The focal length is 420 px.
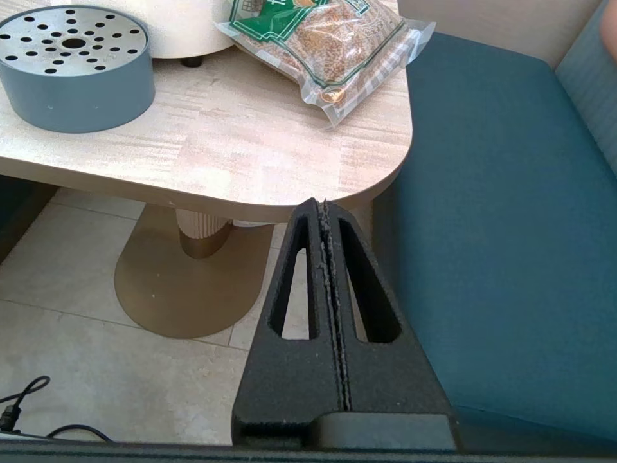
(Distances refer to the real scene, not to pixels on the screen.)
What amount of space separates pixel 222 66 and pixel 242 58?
0.096ft

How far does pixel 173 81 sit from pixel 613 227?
0.857 m

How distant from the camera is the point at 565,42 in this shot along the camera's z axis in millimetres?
1256

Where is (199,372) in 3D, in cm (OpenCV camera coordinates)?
(-24.7, 31.7, 91.9)

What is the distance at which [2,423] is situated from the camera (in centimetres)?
75.7

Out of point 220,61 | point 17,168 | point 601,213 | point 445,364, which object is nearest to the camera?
point 17,168

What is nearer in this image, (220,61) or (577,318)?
(220,61)

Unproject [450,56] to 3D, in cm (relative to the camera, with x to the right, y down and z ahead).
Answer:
(39.4, -48.8, 118.4)

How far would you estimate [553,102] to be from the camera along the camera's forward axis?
1107 millimetres

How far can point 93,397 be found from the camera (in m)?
0.848

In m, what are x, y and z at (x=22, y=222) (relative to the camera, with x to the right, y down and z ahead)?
(-0.737, -0.022, 1.017)

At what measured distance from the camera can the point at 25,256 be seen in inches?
40.32

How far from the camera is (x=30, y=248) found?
1.040 m

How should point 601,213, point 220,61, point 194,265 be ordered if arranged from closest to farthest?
point 220,61
point 601,213
point 194,265

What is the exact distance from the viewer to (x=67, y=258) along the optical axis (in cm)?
104.2

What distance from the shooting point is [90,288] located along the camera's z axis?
1.001 metres

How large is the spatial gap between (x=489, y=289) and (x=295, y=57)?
498 millimetres

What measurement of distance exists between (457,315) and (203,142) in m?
0.482

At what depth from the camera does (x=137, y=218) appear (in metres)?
1.157

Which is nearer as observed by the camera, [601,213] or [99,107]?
[99,107]

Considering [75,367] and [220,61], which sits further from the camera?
[75,367]

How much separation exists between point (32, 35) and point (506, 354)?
26.71 inches

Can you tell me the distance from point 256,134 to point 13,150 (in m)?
0.190
